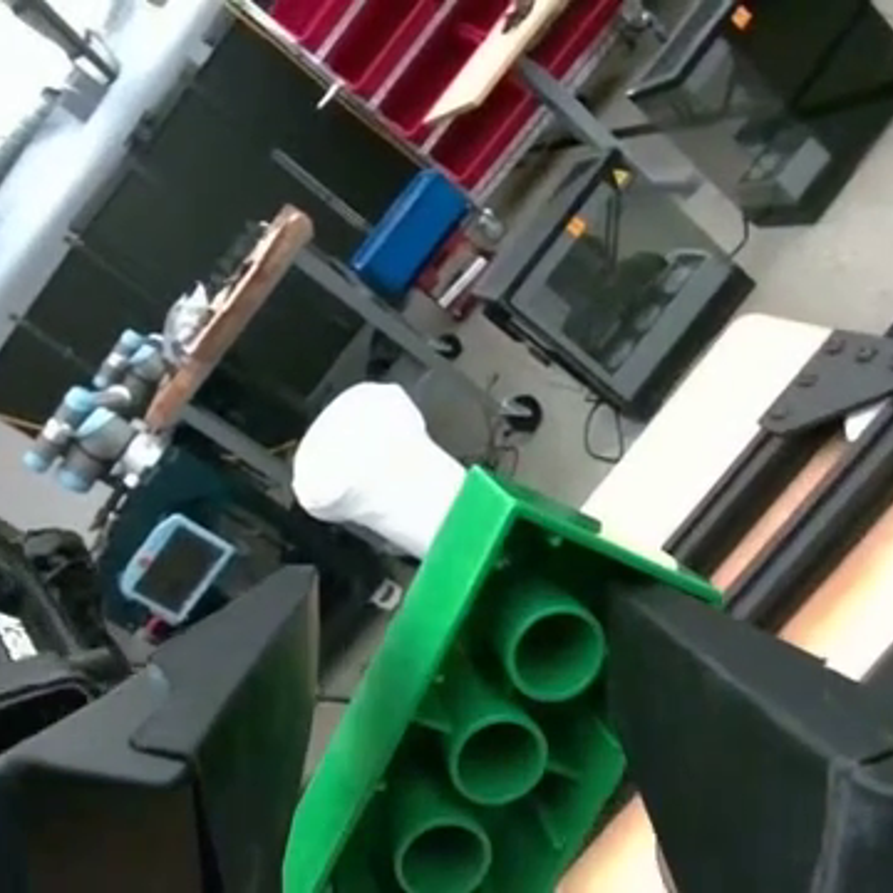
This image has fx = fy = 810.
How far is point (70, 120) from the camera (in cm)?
421.5
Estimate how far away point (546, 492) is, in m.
2.261
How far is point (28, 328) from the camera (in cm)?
391.7
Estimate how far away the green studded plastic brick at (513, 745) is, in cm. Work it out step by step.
True size ≈ 3.4 cm
Edges: (370, 670), (609, 796)
Apparent size = sqrt((609 - 370)^2 + (796 - 670)^2) = 270 px
Depth = focal length * true size / apparent size = 810 * 3.4 / 270 = 10.2 cm
